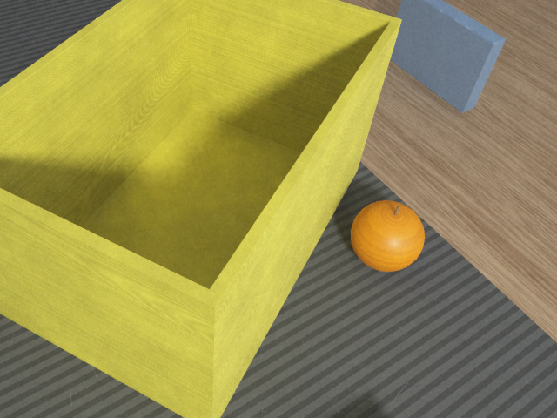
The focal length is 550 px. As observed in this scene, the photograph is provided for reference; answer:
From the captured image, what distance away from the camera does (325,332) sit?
444mm

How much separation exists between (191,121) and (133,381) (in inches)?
11.82

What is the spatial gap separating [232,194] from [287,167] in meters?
0.068

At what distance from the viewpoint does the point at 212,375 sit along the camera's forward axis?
311mm

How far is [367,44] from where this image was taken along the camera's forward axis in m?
0.462

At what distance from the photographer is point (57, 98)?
38.8cm

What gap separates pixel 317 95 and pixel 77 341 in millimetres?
302

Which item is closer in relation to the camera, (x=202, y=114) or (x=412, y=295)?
(x=412, y=295)

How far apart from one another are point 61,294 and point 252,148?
0.287 metres

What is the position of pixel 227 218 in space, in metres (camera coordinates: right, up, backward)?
(-0.047, -0.008, -0.507)

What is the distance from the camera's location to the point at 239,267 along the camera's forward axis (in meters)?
0.270

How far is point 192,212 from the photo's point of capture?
508 mm

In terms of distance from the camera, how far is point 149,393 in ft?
1.265

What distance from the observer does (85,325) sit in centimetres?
35.1

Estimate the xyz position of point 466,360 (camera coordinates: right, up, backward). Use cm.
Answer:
(14.7, -11.9, -44.1)

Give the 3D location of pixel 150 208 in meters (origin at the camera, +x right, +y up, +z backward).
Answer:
(-0.119, 0.000, -0.506)

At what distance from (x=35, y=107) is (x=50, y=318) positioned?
0.147m

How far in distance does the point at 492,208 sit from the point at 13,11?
139.5 centimetres

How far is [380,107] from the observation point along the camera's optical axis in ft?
6.345
